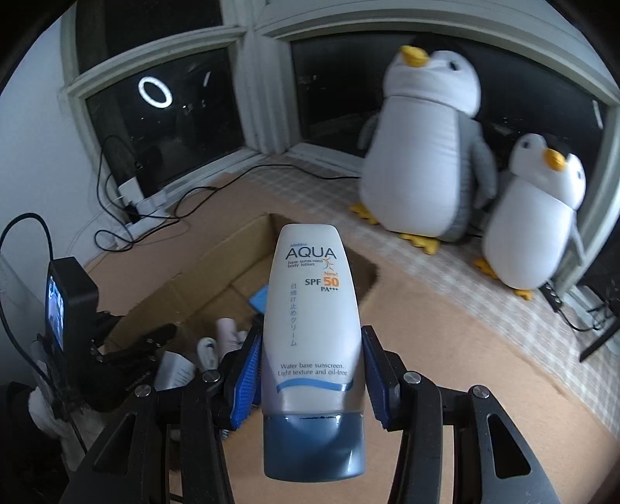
Along the camera's viewing axis, point [497, 148] is 22 centimetres out.
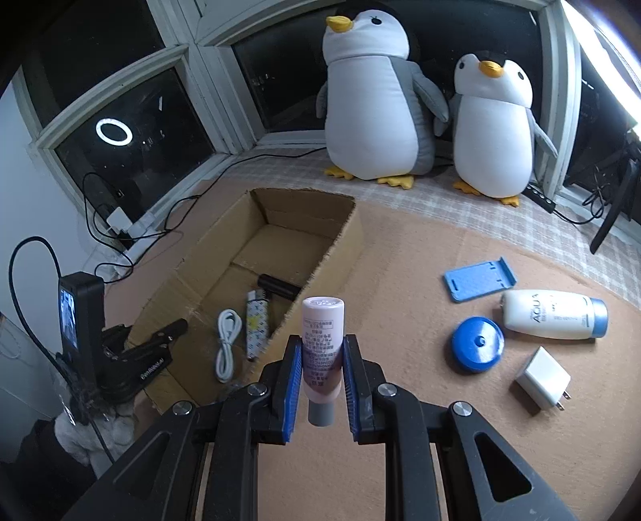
Along the camera's viewing axis, point [153, 162] is 46 centimetres out.
